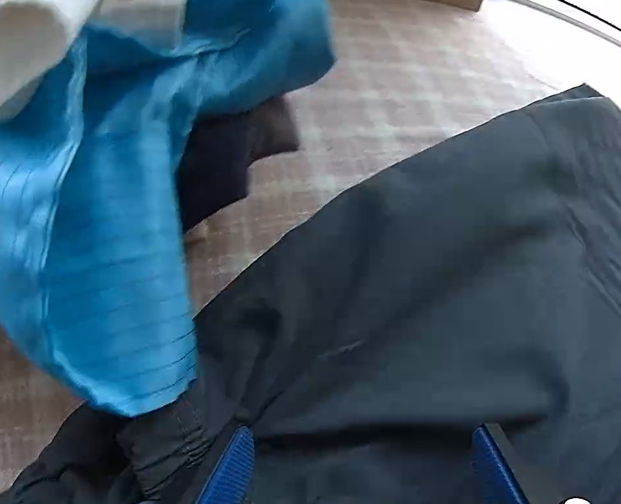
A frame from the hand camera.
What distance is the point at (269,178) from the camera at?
21.9 cm
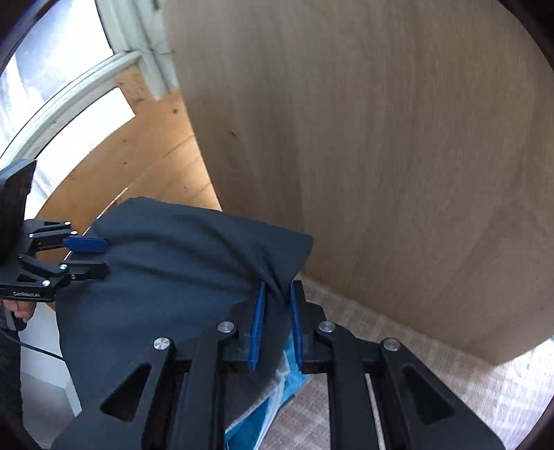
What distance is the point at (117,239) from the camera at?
13.8 cm
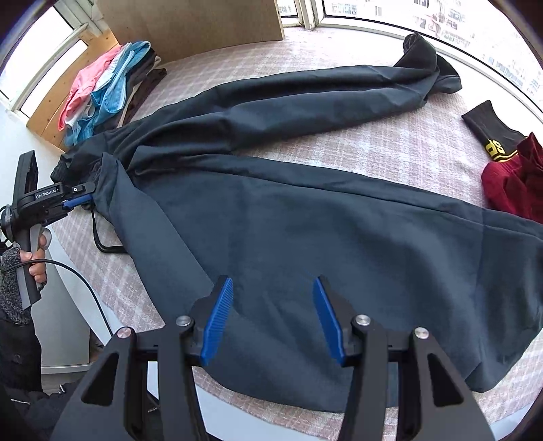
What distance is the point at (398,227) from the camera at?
16.0 cm
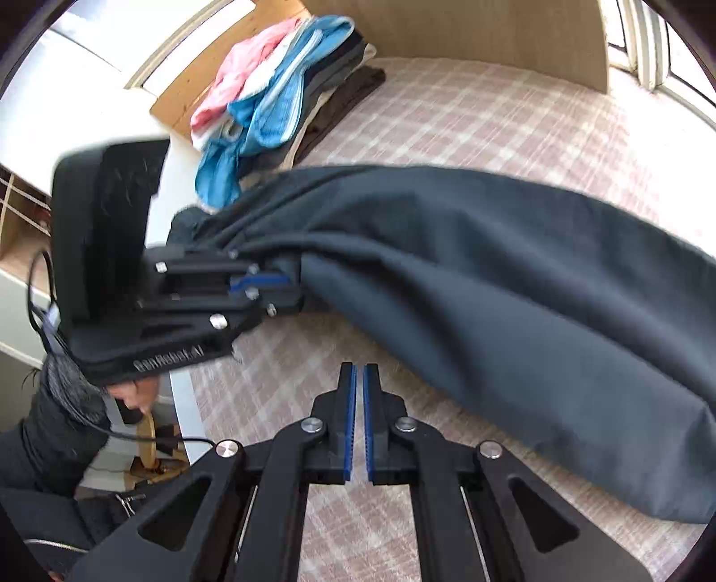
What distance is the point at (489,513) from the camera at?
4.5 cm
